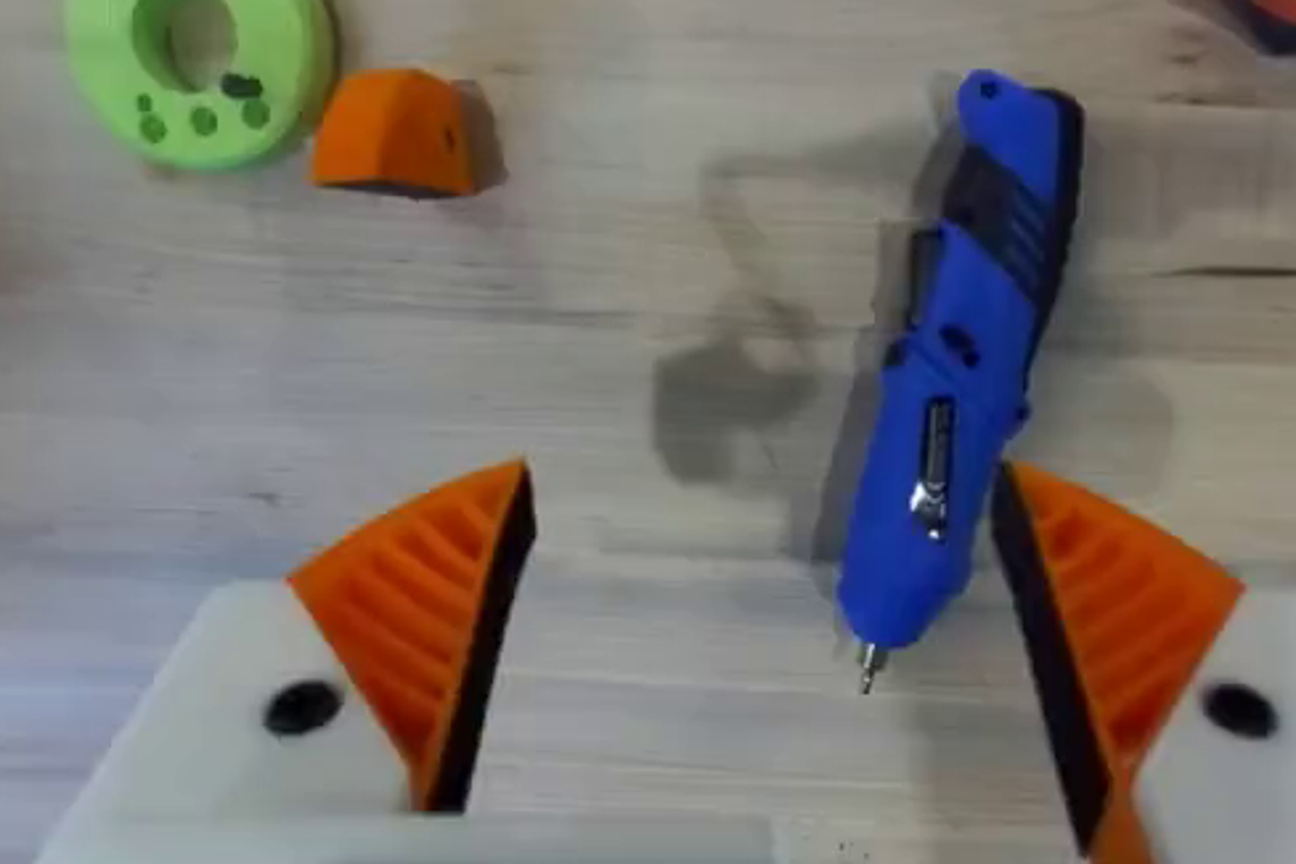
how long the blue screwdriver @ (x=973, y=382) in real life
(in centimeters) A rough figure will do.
My estimate is 20 cm.
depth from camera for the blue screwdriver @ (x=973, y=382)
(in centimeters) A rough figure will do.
The depth is 33 cm.
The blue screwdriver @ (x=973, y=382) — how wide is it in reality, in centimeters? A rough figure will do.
5 cm or so.
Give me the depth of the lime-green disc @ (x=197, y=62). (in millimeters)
About 354 mm from the camera.
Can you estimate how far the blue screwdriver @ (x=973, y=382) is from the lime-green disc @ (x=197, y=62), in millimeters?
About 304 mm.
